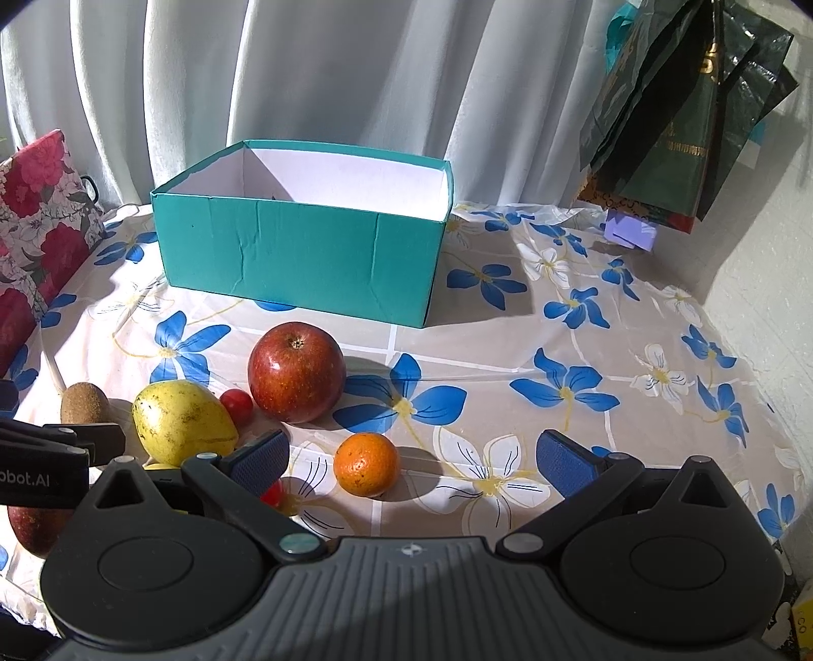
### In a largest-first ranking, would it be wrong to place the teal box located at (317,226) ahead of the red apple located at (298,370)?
no

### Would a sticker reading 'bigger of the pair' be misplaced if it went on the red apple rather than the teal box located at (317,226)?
yes

